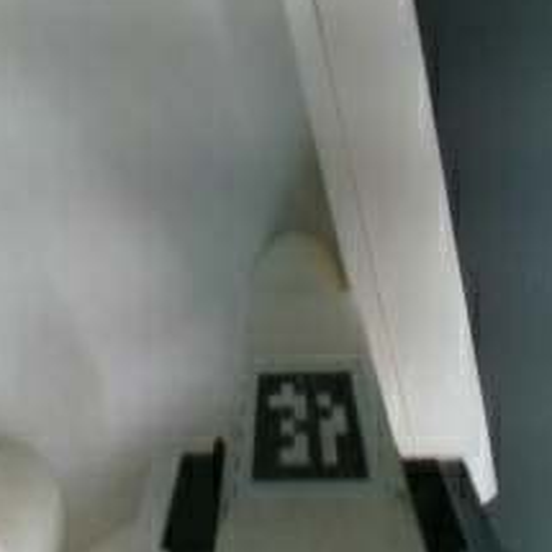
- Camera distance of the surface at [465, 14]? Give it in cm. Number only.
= 12.2
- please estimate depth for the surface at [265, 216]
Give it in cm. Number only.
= 13.5
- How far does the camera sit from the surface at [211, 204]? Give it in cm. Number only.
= 13.4
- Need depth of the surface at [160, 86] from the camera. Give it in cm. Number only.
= 12.7
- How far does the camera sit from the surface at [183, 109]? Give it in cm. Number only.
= 12.8
